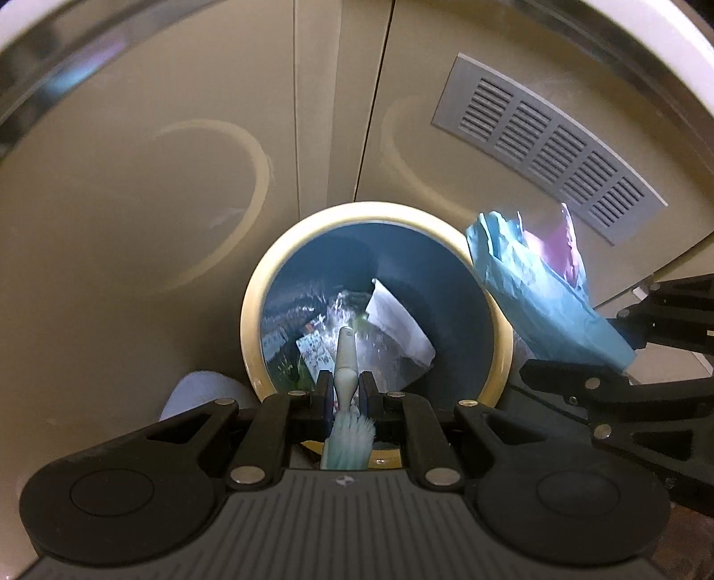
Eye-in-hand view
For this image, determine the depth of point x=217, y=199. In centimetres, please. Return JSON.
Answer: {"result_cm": 24.1}
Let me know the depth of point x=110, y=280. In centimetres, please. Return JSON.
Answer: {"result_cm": 16.7}
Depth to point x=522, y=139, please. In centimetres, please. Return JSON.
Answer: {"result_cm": 24.6}
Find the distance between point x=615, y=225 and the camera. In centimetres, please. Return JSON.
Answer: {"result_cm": 24.9}
